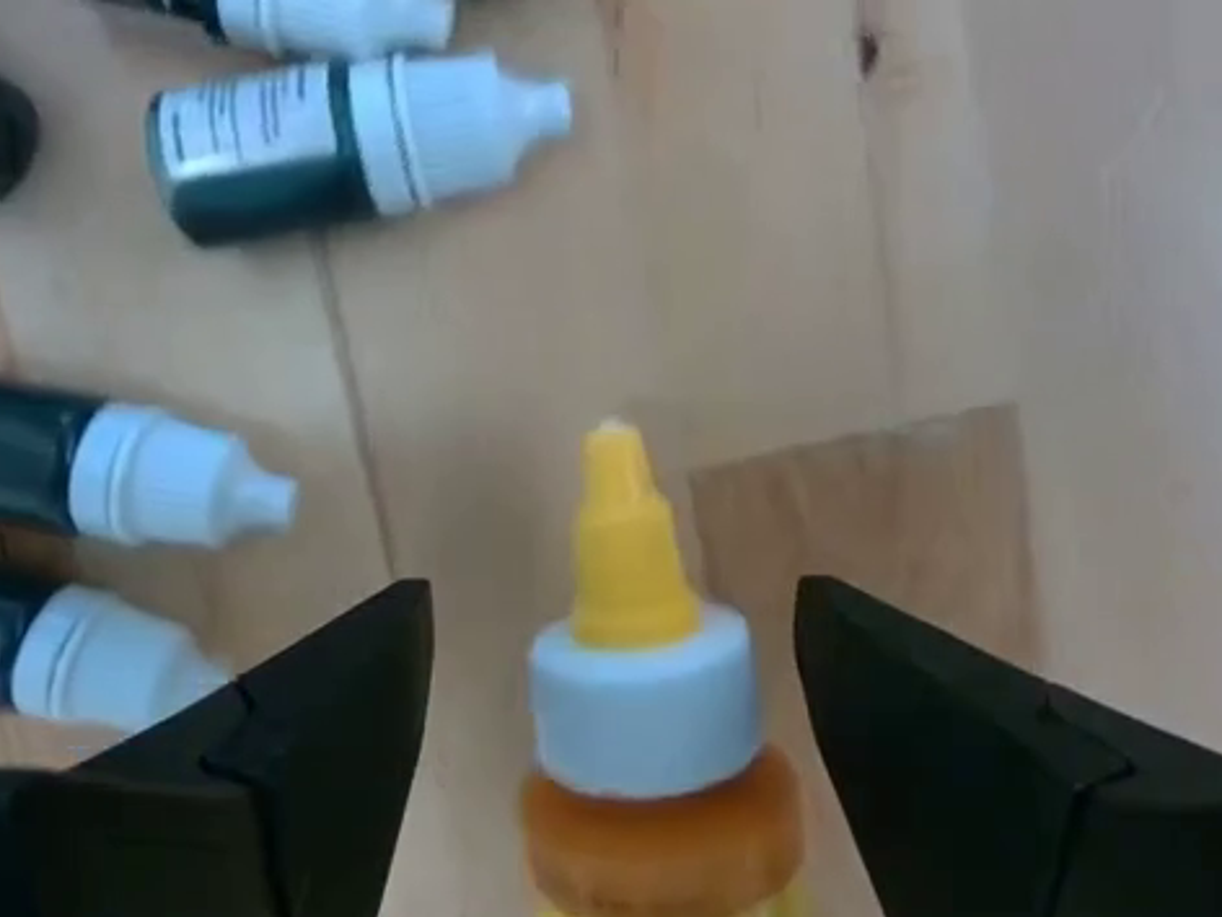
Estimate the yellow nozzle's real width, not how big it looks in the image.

That'd be about 1.2 centimeters.

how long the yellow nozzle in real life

I'd put the yellow nozzle at 2.6 centimeters.

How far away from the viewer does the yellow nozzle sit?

Maybe 9.6 centimeters.

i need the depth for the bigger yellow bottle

Maybe 9.2 centimeters.

